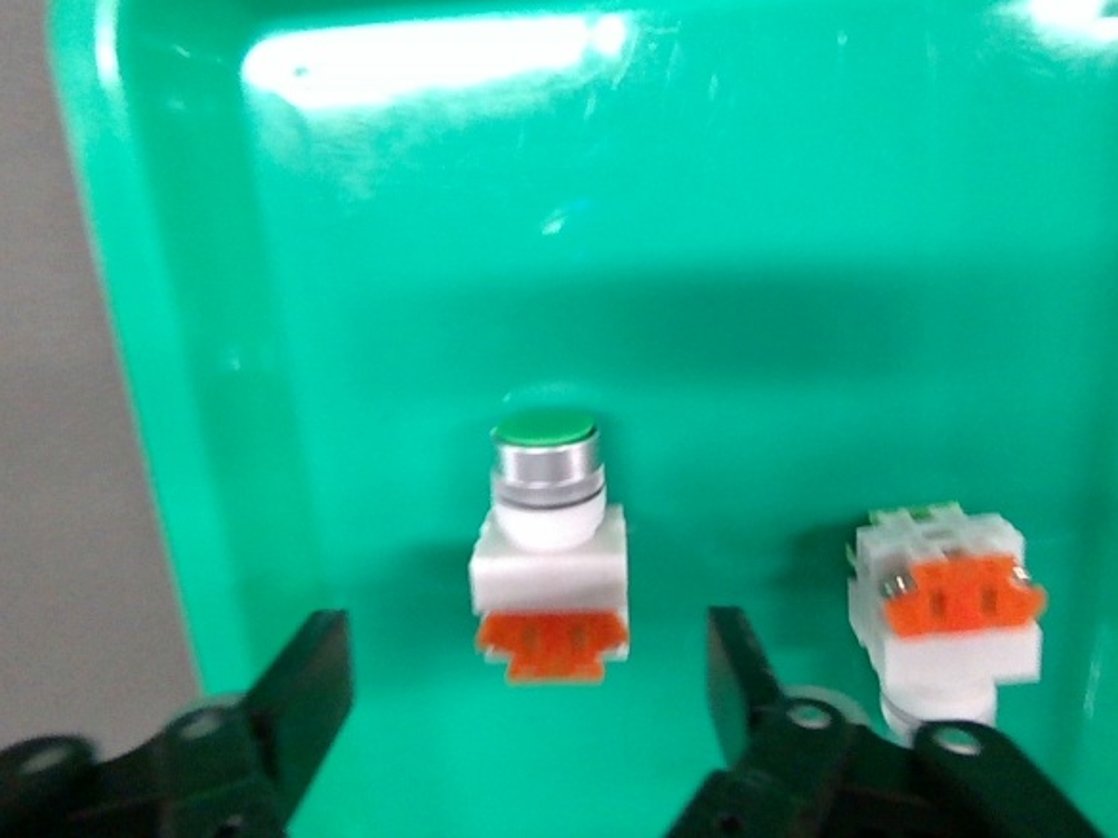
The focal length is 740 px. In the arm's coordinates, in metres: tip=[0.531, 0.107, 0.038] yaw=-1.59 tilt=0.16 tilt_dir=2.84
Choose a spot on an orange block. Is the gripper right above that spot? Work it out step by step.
Orange block: pixel (552, 646)
Spot straight below the gripper: (533, 645)
Gap right in the image ≈ 0.004 m
Gap up in the image ≈ 0.000 m
Image right, in the arm's axes = (cos(yaw), sin(yaw)) = (cos(-1.59), sin(-1.59)) = (-0.019, -1.000)
Image up, in the arm's axes = (-sin(yaw), cos(yaw)) = (1.000, -0.019)
Move = gap right × image right + gap up × image up = 0.004 × (-0.019, -1.000) + 0.000 × (1.000, -0.019) = (0.000, -0.004) m
Target = tip + move = (0.531, 0.107) + (0.000, -0.004) = (0.531, 0.103) m
Length of the move = √(0.000² + (-0.004)²) = 0.004 m
Lined up (within 0.02 m)? 0.004 < 0.02, so yes
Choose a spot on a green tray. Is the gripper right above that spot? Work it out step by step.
Green tray: pixel (802, 199)
Spot straight below the gripper: (533, 645)
Gap right in the image ≈ 0.064 m
Gap up in the image ≈ 0.100 m
Image right, in the arm's axes = (cos(yaw), sin(yaw)) = (cos(-1.59), sin(-1.59)) = (-0.019, -1.000)
Image up, in the arm's axes = (-sin(yaw), cos(yaw)) = (1.000, -0.019)
Move = gap right × image right + gap up × image up = 0.064 × (-0.019, -1.000) + 0.100 × (1.000, -0.019) = (0.099, -0.066) m
Target = tip + move = (0.531, 0.107) + (0.099, -0.066) = (0.630, 0.041) m
Length of the move = √(0.099² + (-0.066)²) = 0.119 m
Lined up (within 0.02 m)? 0.119 ≥ 0.02, so no
